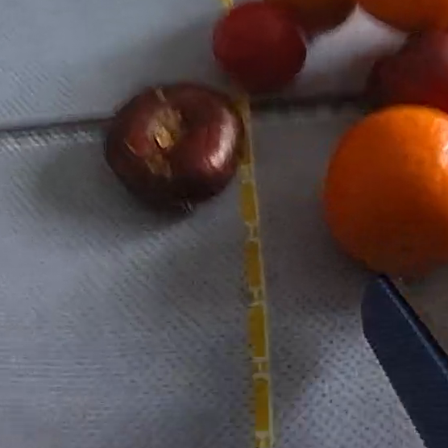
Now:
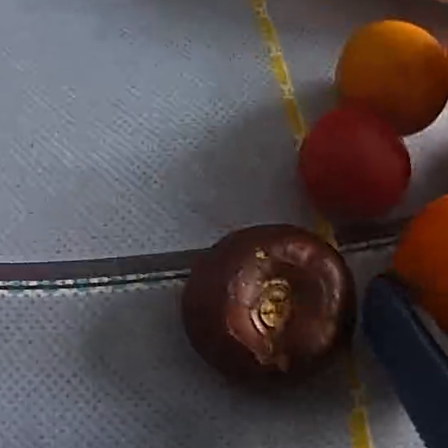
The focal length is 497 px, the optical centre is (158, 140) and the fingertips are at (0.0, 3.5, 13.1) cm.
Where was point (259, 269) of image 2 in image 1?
[160, 108]
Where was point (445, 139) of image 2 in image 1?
[362, 42]
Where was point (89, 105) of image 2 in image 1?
[76, 24]
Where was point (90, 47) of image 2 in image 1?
out of view
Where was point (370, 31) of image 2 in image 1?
out of view
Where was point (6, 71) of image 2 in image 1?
[17, 5]
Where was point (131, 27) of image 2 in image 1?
out of view
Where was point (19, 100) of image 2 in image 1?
[25, 24]
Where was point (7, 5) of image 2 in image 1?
out of view
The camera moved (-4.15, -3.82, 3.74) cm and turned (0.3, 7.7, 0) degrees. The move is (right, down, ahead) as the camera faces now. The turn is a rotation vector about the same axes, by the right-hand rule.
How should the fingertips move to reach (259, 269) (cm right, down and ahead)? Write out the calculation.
Match in image 1: (160, 108)
Lens distortion: small
With the camera's turn undone = (160, 108) rotated by (-0.3, -7.7, 0) degrees = (93, 110)
Shift in x = 93 - 259 = -166 px
Pixels from centre = 93 - 158 = -65 px
Depth = (focal length × move right - pixels from centre × move ahead) / shift = (497 × (-4.15) - (-65) × 3.74) / (-166) = (-2062.55 - (-243.1)) / (-166) = -1819.45 / (-166) = 11.0 cm
Right of the camera ≈ 2.3 cm
Down from the camera ≈ 3.0 cm
From the fingertips = (right, down, depth) - fingertips = (2.3, 3.0, 11.0) - (0.0, 3.5, 13.1) = (2.3, -0.5, -2.1) cm
Would the fingertips close on that exact spot? maybe
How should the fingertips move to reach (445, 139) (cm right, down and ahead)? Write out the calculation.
Match in image 1: (362, 42)
Lens distortion: too large to triangulate
Depth by eye ≈ 15.4 cm
Right of the camera ≈ 10.1 cm
Down from the camera ≈ 0.0 cm
From the fingertips = (right, down, depth) - fingertips = (10.1, 0.0, 15.4) - (0.0, 3.5, 13.1) = (10.1, -3.5, 2.3) cm
Would the fingertips close on that exact spot? no
